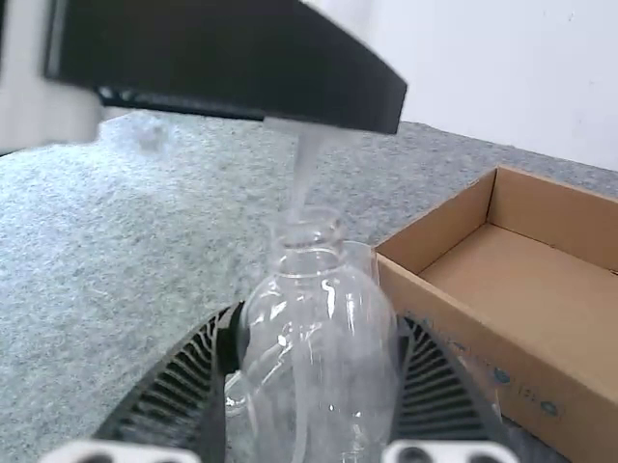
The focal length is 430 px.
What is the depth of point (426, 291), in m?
0.247
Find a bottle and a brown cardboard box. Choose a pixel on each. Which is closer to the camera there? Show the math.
Bottle: at (319, 340), depth ≈ 11.0 cm
Brown cardboard box: at (507, 267), depth ≈ 35.6 cm
Depths: 11.0 < 35.6
Closer: bottle
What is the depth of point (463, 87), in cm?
56.0
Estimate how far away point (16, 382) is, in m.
0.296
